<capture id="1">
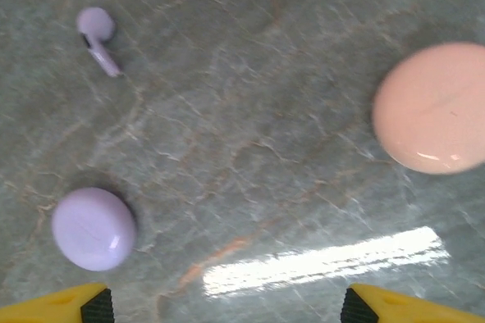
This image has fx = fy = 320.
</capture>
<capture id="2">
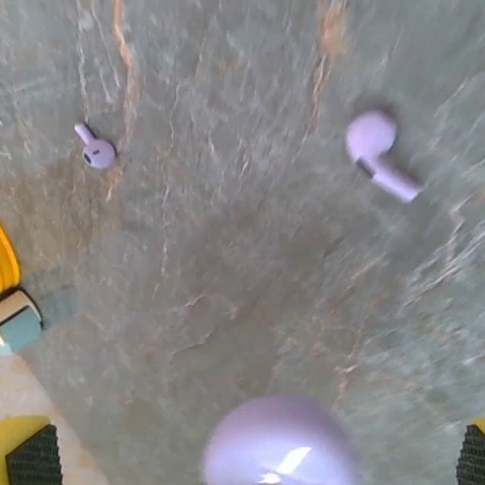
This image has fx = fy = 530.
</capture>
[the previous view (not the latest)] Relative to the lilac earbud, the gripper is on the right.
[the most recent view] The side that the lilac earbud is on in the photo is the right.
